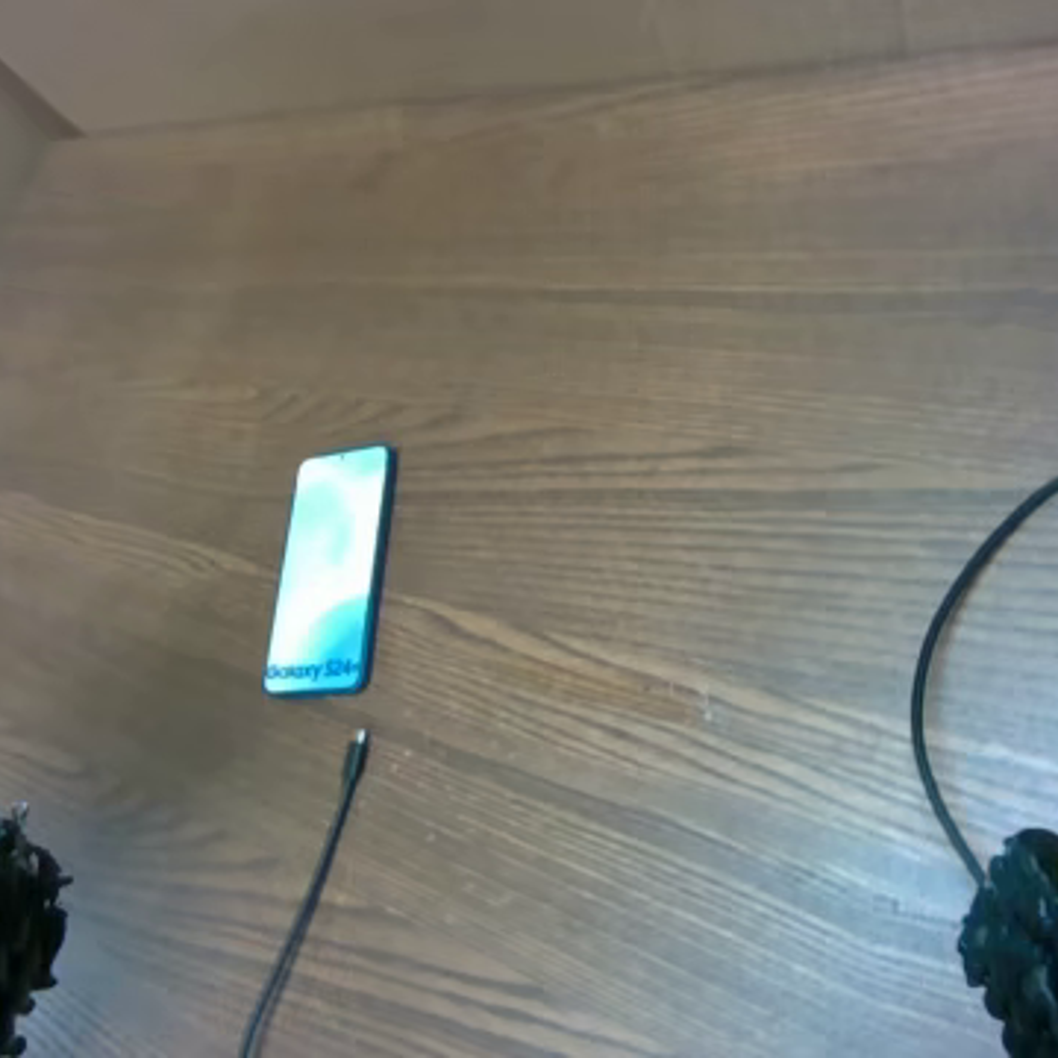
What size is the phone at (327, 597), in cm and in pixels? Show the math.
Physical span ≈ 15.8 cm
Edges: (314, 694), (347, 449)
Span in the image = √((347 − 314)² + (694 − 449)²) = 247 px
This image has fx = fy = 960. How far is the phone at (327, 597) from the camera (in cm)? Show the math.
Depth = focal length × physical span / span in the image = 960 × 15.8 / 247 = 61.4 cm
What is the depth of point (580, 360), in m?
0.569
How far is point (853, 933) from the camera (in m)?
0.393
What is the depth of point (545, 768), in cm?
48.3
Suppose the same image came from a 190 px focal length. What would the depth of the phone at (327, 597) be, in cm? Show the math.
Depth = focal length × physical span / span in the image = 190 × 15.8 / 247 = 12.2 cm
